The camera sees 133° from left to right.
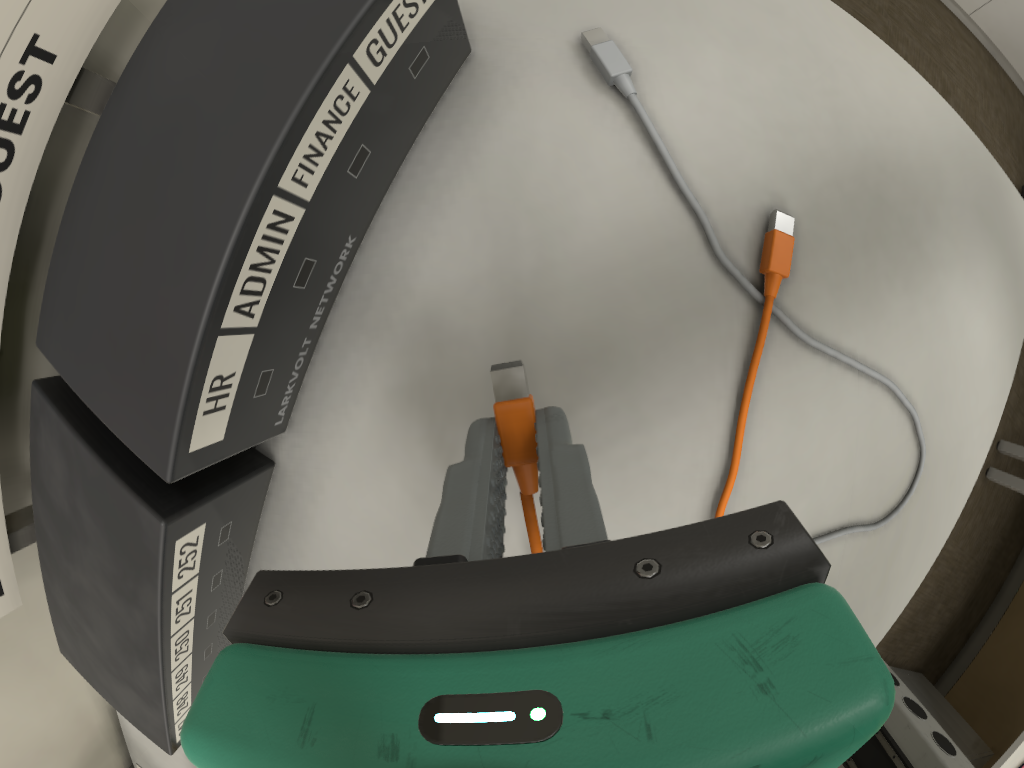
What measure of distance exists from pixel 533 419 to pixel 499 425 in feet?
0.040

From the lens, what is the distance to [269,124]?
118 millimetres

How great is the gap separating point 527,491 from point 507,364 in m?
0.047

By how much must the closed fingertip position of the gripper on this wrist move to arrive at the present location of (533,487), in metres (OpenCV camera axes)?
(0.005, 0.019, -0.006)

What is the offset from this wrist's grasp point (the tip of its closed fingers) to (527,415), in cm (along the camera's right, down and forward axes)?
(0.2, -0.8, -1.1)

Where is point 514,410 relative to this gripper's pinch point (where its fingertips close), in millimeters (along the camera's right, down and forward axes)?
(-2, -10, -11)

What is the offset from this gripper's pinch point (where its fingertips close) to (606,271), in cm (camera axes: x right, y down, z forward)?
(4.4, -7.6, 5.0)

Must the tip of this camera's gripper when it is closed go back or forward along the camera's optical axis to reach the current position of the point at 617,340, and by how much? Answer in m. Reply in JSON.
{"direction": "forward", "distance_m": 0.054}

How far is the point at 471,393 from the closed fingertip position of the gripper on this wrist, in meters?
0.069

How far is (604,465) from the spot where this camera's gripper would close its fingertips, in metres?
0.081

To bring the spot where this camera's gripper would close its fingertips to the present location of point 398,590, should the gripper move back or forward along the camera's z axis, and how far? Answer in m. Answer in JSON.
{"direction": "back", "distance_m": 0.092}

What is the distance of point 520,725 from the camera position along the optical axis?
43 mm

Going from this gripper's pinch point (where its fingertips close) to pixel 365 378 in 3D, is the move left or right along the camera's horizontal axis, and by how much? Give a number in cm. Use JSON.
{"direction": "left", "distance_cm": 8.3}

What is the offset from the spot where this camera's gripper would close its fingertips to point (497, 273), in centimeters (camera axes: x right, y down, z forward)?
(-1.1, -7.5, 5.4)

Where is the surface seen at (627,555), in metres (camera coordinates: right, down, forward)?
(0.020, 0.029, 0.069)

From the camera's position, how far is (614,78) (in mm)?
190

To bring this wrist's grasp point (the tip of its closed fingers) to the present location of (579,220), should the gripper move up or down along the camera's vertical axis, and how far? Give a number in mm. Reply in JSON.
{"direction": "up", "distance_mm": 102}

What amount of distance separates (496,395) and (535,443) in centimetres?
2.2

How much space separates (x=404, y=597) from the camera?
0.070 meters

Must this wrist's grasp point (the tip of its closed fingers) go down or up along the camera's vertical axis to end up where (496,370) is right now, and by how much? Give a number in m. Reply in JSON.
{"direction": "up", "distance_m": 0.024}
